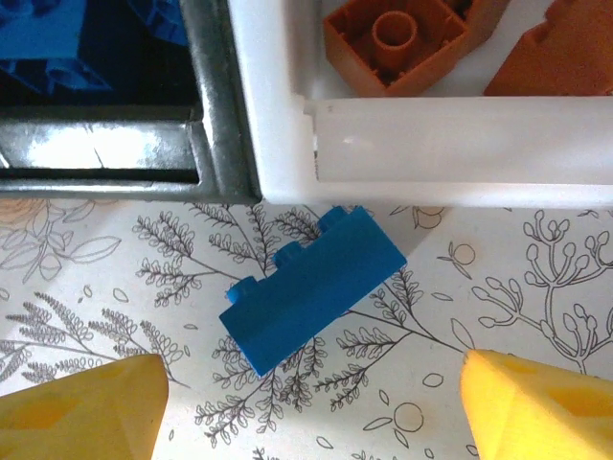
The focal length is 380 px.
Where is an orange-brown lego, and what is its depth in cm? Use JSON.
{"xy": [390, 47], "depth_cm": 10.8}
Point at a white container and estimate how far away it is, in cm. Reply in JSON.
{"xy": [447, 148], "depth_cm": 8.4}
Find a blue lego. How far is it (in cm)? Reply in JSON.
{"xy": [278, 311], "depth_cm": 10.0}
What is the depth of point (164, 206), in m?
0.139
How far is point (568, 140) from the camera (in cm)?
8.0
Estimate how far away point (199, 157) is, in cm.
9.1
